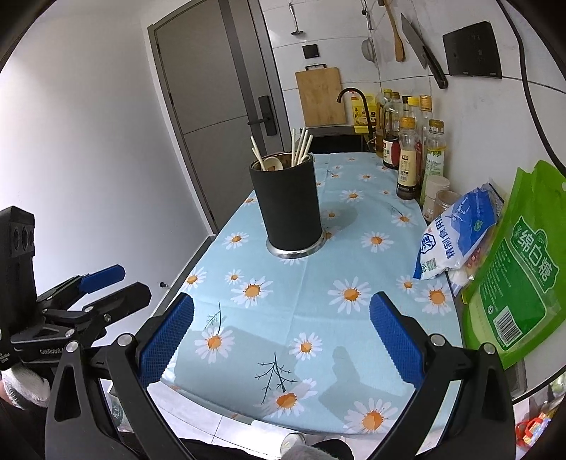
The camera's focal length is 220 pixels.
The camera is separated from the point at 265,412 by 18 centimetres.
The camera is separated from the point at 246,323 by 29 centimetres.
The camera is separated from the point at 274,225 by 37 centimetres.
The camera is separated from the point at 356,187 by 56 centimetres.
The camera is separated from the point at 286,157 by 39 centimetres.
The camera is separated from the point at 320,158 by 82 centimetres.
